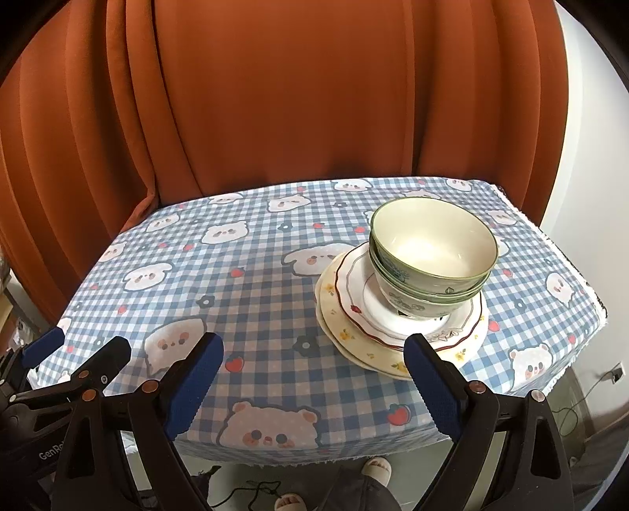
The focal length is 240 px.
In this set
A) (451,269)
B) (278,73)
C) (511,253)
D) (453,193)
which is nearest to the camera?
(451,269)

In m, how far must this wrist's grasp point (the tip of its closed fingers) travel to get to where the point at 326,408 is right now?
0.133

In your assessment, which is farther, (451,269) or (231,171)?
(231,171)

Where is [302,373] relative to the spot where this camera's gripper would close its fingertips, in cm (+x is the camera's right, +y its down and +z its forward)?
(-1.1, 7.5, 11.7)

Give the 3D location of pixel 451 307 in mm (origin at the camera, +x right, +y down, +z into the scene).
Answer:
(122, 33, 187)

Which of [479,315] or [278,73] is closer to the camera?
[479,315]

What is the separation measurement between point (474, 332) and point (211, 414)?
0.961ft

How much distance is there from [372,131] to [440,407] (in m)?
0.631

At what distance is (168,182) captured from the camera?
22.07 inches

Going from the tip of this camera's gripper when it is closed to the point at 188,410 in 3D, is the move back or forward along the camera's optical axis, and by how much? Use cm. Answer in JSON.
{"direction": "back", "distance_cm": 5.8}

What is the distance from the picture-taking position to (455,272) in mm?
221

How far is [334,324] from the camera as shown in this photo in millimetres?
242

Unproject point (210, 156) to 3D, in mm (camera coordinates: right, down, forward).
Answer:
(-269, -299, 549)

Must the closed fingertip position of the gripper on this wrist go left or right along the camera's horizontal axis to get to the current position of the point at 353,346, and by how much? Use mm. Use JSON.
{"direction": "right", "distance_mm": 38}

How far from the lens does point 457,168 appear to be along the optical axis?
622mm

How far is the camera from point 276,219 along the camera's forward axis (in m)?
0.495

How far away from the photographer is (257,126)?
512mm

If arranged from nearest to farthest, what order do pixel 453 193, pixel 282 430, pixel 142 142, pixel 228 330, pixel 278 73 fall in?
1. pixel 282 430
2. pixel 228 330
3. pixel 278 73
4. pixel 142 142
5. pixel 453 193

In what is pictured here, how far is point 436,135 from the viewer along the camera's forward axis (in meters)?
0.548

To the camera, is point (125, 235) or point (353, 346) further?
point (125, 235)

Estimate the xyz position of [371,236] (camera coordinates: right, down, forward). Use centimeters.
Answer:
(5.3, -3.0, 21.5)

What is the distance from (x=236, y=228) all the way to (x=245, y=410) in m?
0.367

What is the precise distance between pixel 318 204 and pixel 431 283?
0.408m

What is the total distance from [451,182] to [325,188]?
0.383 m

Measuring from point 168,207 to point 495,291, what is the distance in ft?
2.684

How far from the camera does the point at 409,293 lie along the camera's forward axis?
0.189 metres

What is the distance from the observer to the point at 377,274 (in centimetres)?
21.5
